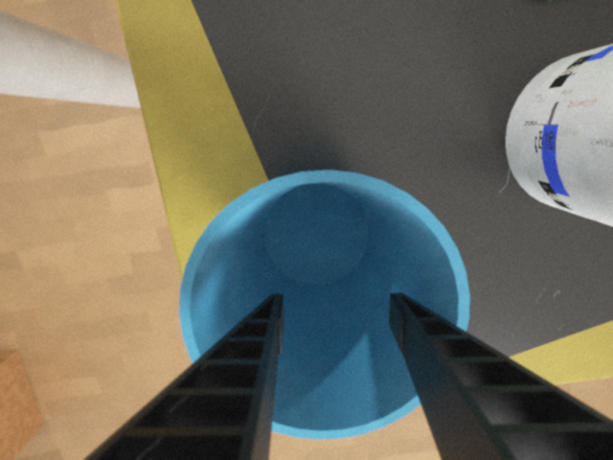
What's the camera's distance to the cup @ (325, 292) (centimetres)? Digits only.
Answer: 20
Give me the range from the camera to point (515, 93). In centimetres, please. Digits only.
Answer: 19
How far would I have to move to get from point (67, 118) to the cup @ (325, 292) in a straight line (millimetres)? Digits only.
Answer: 1064
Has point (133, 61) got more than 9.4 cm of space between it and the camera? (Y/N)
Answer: Y
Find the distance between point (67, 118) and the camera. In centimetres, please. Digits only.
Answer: 103
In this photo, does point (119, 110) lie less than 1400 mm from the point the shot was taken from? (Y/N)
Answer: Y
